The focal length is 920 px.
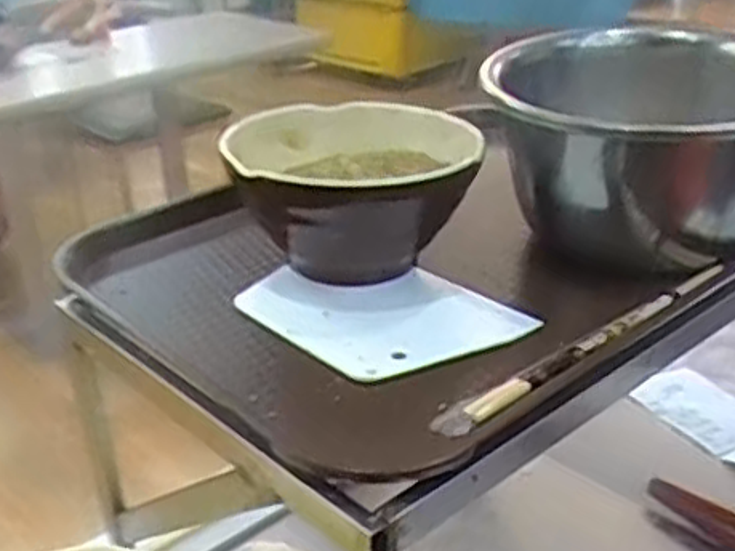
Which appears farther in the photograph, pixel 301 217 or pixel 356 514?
pixel 301 217

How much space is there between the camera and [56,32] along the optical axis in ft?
7.600

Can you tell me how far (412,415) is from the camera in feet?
1.442

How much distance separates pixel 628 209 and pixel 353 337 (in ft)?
0.538

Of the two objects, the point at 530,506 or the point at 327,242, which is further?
the point at 530,506

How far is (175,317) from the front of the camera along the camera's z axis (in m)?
0.535

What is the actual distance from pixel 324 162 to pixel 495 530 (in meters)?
0.335

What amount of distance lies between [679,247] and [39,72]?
2.127m

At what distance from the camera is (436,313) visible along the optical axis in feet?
1.596

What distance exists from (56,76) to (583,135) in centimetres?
216.9

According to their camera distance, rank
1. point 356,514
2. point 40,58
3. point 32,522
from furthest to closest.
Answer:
point 40,58, point 32,522, point 356,514

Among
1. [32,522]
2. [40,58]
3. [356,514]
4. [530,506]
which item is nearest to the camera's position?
[356,514]

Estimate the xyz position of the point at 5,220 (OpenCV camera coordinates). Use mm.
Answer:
(-1025, -157, 2583)

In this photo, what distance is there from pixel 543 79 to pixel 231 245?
213 millimetres

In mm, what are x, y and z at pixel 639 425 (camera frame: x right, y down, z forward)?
(233, 128, 799)

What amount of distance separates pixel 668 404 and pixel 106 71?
1949 millimetres

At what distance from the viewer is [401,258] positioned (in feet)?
1.690

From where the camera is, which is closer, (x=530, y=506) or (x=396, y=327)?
(x=396, y=327)

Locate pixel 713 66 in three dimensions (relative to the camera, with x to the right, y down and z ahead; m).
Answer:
(0.207, -0.125, 0.569)

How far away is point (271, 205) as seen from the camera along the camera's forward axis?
19.64 inches

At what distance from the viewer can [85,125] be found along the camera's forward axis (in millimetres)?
2481

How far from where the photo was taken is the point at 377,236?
0.499 meters

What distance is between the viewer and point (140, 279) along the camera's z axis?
1.746 feet
